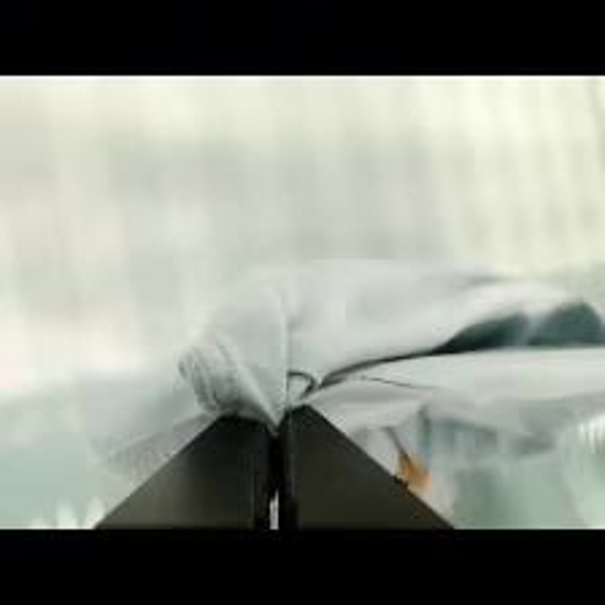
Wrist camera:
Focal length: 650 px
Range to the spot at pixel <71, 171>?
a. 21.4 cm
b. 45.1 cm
b

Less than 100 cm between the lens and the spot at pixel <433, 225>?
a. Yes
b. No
a

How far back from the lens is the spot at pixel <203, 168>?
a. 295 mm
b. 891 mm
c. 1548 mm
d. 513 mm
d

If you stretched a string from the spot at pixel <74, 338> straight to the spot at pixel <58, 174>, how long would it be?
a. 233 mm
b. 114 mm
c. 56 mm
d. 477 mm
b

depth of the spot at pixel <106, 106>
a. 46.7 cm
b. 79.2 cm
a

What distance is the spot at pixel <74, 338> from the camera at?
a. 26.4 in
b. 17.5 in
b

